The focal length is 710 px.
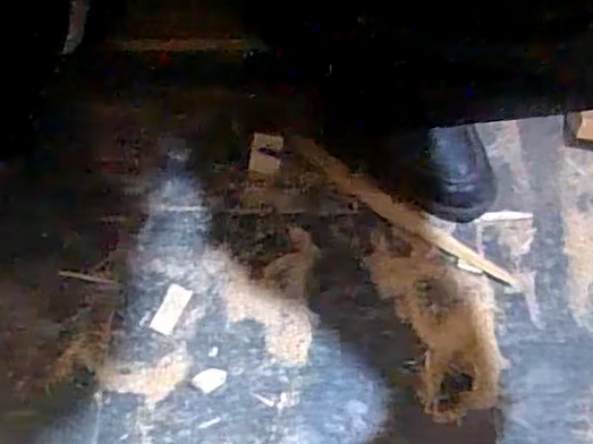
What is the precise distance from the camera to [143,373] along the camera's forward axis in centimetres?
54.0

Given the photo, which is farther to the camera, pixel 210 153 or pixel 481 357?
pixel 210 153

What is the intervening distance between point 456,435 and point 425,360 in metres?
0.059

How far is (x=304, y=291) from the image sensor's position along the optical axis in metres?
0.574

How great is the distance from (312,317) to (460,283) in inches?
4.89

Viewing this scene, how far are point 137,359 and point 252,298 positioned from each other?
0.101 metres

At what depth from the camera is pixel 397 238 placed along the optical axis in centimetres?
59.0

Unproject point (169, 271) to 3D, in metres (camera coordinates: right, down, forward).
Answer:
(-0.103, 0.040, 0.574)

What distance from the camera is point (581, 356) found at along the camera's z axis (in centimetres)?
55.6

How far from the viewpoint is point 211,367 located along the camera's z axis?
54.3 cm

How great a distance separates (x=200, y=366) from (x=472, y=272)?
231mm

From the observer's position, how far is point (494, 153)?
62.8 centimetres

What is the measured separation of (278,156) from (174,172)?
3.58 inches

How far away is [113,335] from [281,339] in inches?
5.16

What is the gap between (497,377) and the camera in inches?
21.46

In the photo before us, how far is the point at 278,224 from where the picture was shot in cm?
59.6

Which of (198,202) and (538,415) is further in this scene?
(198,202)

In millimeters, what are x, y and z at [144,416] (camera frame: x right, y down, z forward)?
(-114, 145, 528)

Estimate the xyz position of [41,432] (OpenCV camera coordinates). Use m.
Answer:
(-0.189, 0.156, 0.522)

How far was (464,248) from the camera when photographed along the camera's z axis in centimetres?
58.9

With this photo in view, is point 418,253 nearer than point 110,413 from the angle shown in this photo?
No
